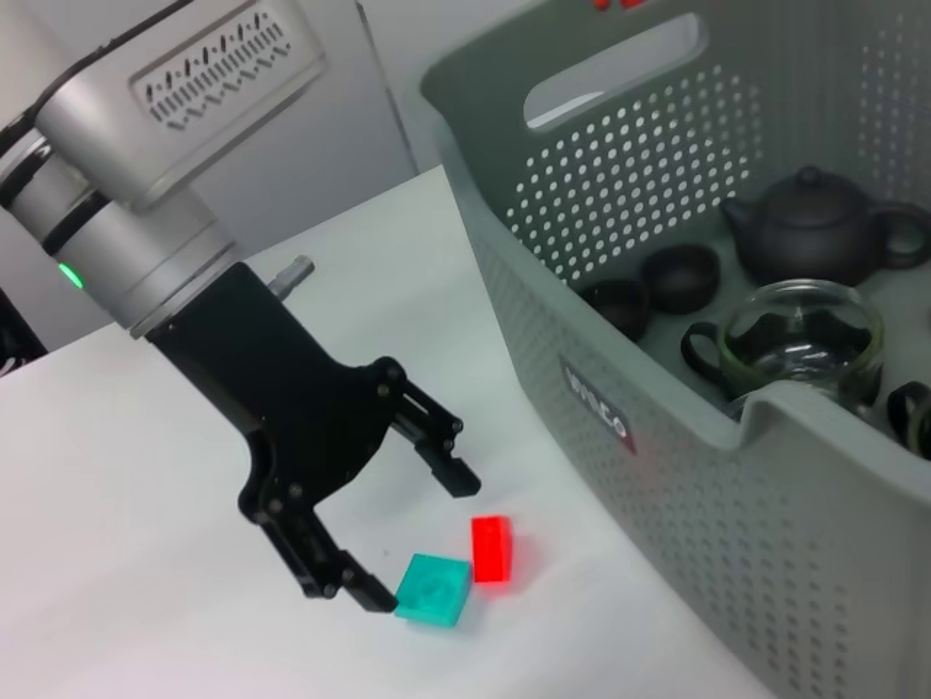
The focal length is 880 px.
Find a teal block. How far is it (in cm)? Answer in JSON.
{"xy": [434, 589], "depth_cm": 41.4}
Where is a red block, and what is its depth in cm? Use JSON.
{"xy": [489, 530], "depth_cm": 41.8}
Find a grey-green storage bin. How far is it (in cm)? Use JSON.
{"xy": [783, 520], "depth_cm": 25.4}
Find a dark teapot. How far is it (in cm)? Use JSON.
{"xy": [816, 226], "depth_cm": 48.6}
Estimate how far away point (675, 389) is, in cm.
27.2
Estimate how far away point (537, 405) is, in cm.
47.1
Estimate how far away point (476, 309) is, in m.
0.589
